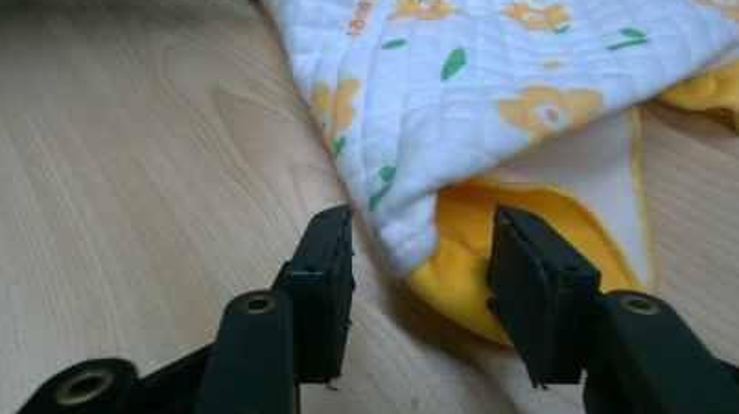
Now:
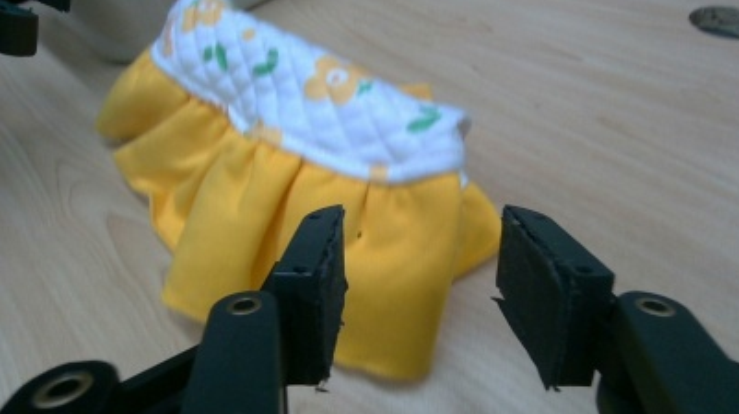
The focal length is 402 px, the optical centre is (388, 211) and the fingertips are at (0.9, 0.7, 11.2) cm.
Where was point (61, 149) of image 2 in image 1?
[148, 4]
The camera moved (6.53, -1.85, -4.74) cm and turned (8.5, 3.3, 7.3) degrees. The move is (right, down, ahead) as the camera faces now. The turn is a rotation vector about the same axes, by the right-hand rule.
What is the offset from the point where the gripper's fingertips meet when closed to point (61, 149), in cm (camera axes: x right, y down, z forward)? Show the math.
In image 1: (148, 4)
Lens distortion: small
Without the rotation = (148, 4) rotated by (-8.5, -3.3, -7.3) degrees = (110, 100)
Disparity in x = 110 − 61 = 49 px
Pixels from centre = 110 − 388 = -278 px
Depth = (focal length × move right − pixels from centre × move ahead) / disparity = (402 × 6.53 − (-278) × (-4.74)) / 49 = (2625.06 − 1317.72) / 49 = 1307.34 / 49 = 26.7 cm
Right of the camera ≈ -21.9 cm
Down from the camera ≈ -4.1 cm
From the fingertips = (right, down, depth) − fingertips = (-21.9, -4.1, 26.7) − (0.9, 0.7, 11.2) = (-22.8, -4.8, 15.5) cm
Is that point where the fingertips would close? no
